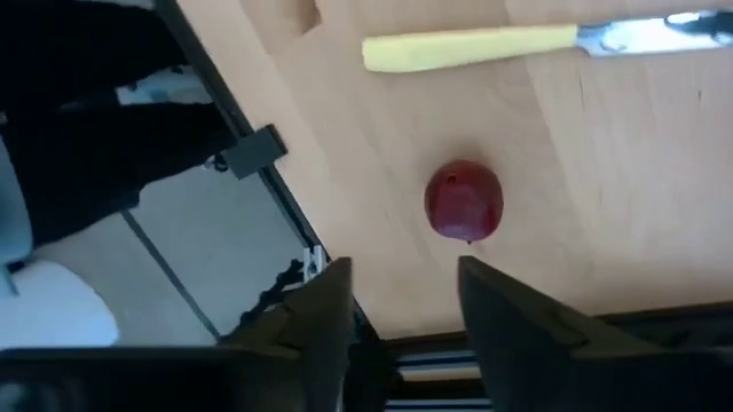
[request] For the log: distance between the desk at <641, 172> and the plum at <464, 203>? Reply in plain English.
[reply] A straight line from the desk at <641, 172> to the plum at <464, 203> would be 9.4 cm long.
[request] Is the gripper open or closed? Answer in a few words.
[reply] It is open.
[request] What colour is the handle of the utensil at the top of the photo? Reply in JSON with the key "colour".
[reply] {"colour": "yellow"}
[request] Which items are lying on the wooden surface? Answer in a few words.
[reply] a dark red fruit and a knife
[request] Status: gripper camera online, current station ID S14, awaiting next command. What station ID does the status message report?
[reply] The reported station ID is S14.
